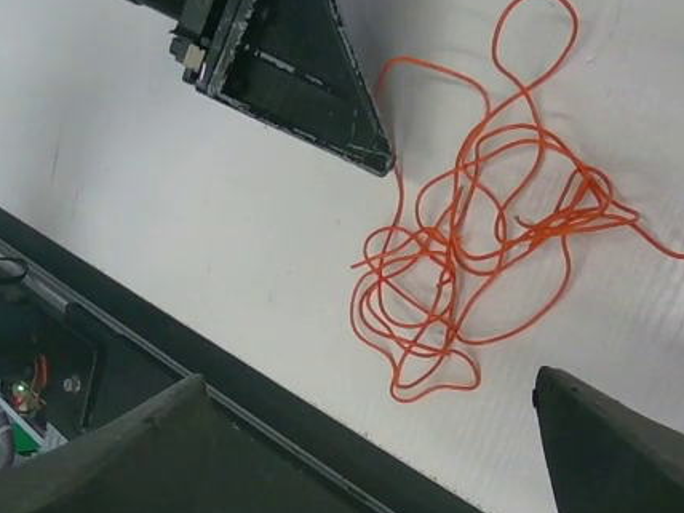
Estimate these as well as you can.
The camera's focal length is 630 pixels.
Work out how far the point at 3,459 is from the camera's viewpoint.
~56.0 centimetres
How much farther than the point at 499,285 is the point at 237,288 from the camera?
~10.3 centimetres
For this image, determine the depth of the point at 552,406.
~13.4 centimetres
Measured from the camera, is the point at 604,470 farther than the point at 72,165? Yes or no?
no
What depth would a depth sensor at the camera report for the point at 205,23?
~24.9 centimetres
